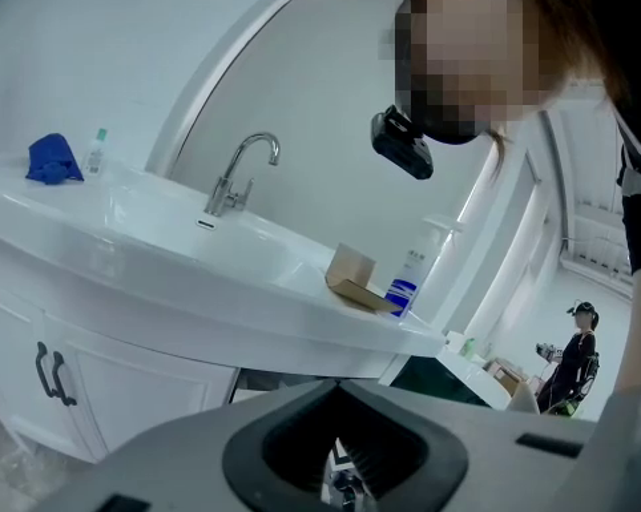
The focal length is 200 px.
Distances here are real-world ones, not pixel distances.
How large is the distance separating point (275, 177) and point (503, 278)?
2.352 meters

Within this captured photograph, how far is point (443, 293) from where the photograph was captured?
1.219 metres

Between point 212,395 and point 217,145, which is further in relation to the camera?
point 217,145

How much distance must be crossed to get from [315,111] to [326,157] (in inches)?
8.10

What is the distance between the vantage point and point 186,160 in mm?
679

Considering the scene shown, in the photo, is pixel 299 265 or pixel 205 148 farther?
pixel 205 148

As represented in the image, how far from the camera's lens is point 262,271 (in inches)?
22.31

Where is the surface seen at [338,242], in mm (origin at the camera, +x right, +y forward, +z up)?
(88, 996, 67)

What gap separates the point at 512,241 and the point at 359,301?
2396 mm

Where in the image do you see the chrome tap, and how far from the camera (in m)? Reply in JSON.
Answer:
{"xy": [225, 196], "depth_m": 0.552}

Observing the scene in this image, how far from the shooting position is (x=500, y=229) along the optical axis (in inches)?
59.54

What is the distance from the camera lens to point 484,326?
5.475 ft

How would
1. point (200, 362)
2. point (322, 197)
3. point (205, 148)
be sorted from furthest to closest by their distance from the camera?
point (322, 197) > point (205, 148) > point (200, 362)

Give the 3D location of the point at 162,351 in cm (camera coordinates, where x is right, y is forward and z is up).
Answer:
(-21.4, 21.5, -11.9)

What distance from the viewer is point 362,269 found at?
0.541 meters

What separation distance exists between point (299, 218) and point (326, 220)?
0.126m

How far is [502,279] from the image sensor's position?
167.1 cm

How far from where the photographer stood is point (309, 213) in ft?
2.970

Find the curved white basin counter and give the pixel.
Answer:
(113, 234)
